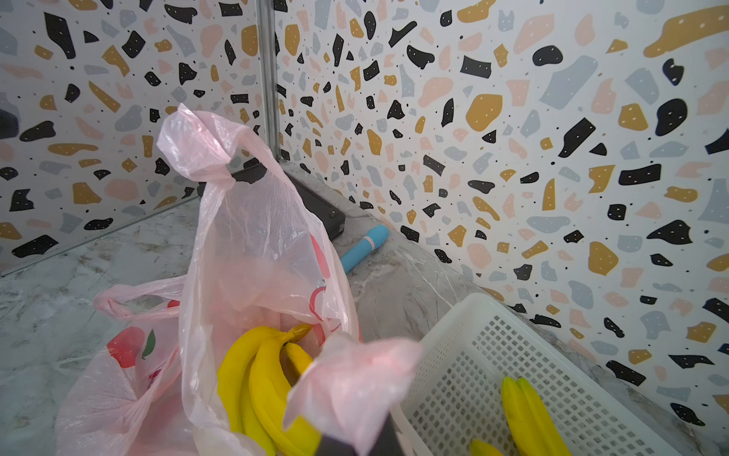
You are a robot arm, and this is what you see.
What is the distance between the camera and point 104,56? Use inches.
18.7 inches
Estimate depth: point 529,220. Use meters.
0.499 meters
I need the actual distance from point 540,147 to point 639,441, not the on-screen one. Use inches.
16.1 inches
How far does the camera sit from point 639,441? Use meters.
0.336 meters
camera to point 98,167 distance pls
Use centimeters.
54.0 centimeters
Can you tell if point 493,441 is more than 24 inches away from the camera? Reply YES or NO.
NO
